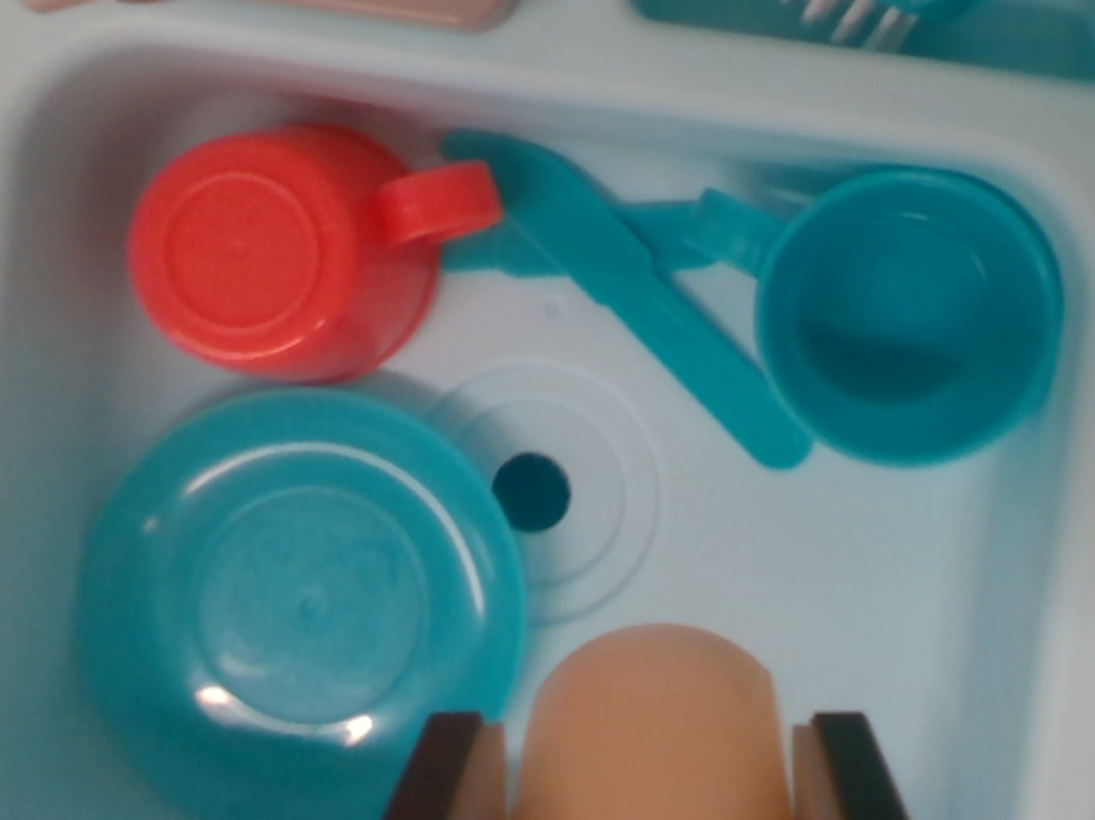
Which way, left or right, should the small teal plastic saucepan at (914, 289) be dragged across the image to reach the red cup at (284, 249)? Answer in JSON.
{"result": "left"}
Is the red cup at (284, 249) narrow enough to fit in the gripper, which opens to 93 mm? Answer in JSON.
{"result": true}
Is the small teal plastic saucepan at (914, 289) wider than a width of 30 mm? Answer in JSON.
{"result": true}
